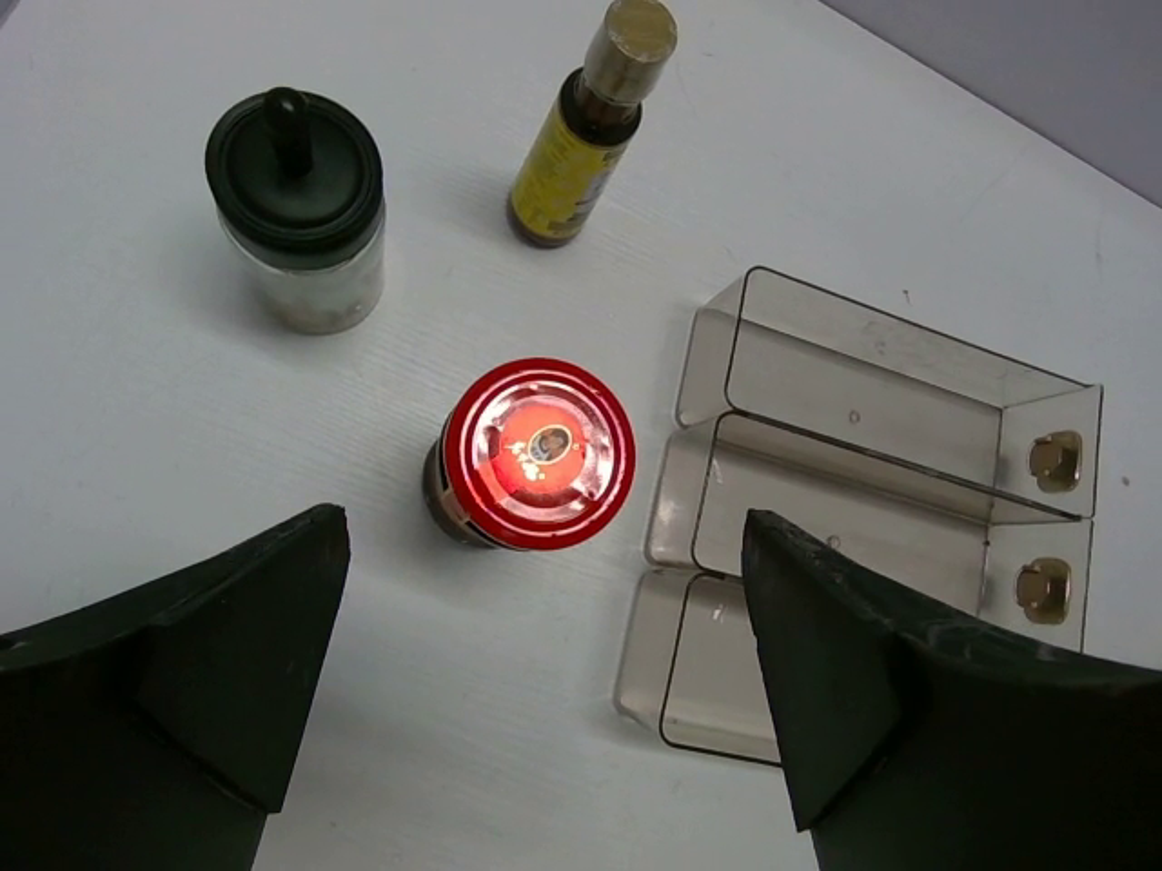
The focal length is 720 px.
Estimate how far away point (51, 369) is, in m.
0.324
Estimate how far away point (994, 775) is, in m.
0.061
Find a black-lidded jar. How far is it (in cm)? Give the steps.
Position in the image: (293, 162)
Endpoints: (227, 235), (383, 186)
Size in pixels = √((383 - 227)² + (235 - 186)²) = 164 px
True size ≈ 6.0 cm
Distance = focal length × true size / size in pixels = 720 × 6.0 / 164 = 26.3 cm
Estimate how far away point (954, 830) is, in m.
0.069
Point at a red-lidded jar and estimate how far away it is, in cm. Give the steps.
Position in the image: (531, 461)
Endpoints: (529, 360), (529, 548)
Size in pixels = 548 - 360 = 188 px
True size ≈ 6.3 cm
Distance = focal length × true size / size in pixels = 720 × 6.3 / 188 = 24.1 cm
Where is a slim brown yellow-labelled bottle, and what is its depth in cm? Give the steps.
Position in the image: (594, 118)
Endpoints: (556, 102), (629, 139)
Size in pixels = √((629 - 556)² + (139 - 102)²) = 82 px
True size ≈ 3.4 cm
Distance = focal length × true size / size in pixels = 720 × 3.4 / 82 = 29.9 cm
